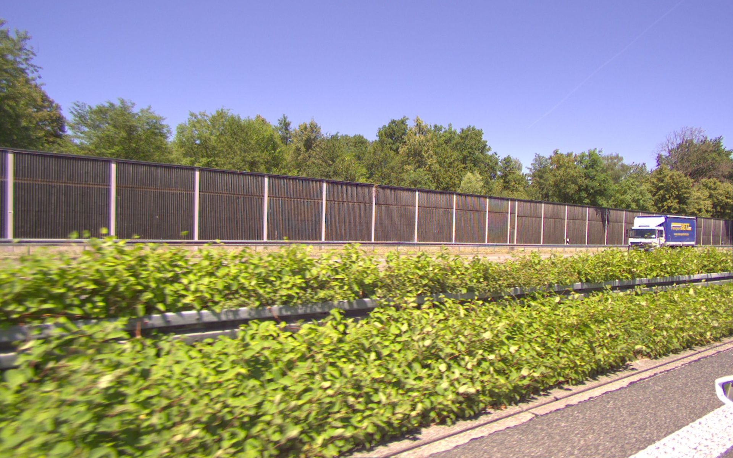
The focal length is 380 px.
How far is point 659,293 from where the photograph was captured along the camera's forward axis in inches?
264

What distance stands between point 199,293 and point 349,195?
2384 cm

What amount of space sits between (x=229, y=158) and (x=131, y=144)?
8.07 metres

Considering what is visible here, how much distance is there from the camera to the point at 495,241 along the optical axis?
31722 millimetres

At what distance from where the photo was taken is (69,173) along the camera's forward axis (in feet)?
61.9

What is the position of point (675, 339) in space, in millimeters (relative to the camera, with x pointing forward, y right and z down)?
(5195, 4227, 1437)

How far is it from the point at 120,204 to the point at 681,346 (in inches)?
910

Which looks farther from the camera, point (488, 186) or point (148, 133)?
point (488, 186)

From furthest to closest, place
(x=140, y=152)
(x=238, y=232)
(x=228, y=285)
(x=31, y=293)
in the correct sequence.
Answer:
1. (x=140, y=152)
2. (x=238, y=232)
3. (x=228, y=285)
4. (x=31, y=293)

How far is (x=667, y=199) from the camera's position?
5558cm

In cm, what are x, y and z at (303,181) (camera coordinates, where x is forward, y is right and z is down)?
(2514, -438, -320)

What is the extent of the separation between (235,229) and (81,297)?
21.0 meters

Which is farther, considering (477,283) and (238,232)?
(238,232)

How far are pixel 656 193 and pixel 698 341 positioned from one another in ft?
214

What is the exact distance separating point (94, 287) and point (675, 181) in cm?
6973

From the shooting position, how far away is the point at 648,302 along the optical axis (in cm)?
611

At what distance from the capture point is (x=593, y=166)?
144 feet

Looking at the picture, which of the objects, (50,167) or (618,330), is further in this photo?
(50,167)

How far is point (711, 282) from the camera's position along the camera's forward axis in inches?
322

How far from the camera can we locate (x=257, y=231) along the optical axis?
2365cm

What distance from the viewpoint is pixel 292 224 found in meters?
24.8

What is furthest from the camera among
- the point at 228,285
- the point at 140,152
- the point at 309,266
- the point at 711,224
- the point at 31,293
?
the point at 711,224

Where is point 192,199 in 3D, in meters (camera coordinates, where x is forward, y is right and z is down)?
(21.72, -10.18, -1.77)
